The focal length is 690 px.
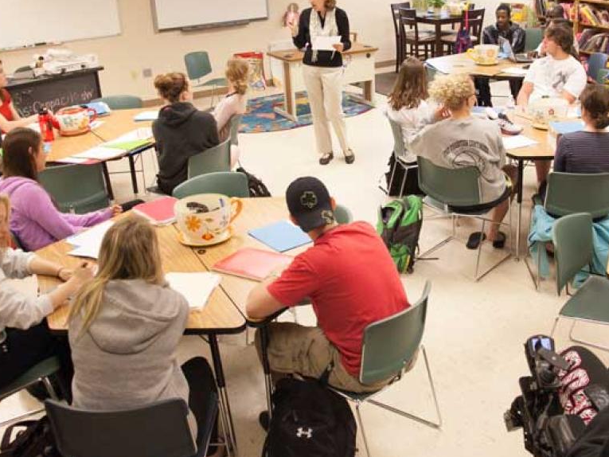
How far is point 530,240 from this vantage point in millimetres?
3904

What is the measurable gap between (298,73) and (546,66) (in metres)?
3.16

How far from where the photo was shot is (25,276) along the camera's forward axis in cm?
302

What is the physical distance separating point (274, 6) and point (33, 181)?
6.29 meters

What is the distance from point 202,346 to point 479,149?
195 centimetres

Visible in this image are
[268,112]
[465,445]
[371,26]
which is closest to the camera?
[465,445]

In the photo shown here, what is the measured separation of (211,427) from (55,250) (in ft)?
3.88

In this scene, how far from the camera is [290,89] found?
7.76 metres

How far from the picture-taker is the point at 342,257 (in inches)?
98.1

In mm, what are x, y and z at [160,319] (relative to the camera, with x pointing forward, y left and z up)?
(2344, 464, -296)

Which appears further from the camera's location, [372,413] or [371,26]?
[371,26]

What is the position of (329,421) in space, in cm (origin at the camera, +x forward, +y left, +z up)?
(256, -9, -70)

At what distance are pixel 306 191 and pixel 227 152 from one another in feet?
7.22

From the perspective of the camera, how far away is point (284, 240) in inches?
123

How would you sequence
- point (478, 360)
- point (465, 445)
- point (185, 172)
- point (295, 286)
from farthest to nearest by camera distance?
point (185, 172)
point (478, 360)
point (465, 445)
point (295, 286)

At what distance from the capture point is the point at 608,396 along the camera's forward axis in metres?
2.04

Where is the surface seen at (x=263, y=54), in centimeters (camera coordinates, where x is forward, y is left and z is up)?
(922, 53, 230)

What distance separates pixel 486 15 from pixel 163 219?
808cm

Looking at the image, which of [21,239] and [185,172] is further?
[185,172]

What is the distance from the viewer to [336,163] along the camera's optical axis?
6.48 m

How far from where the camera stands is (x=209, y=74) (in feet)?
28.8

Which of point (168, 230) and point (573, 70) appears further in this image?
point (573, 70)

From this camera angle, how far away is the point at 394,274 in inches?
105
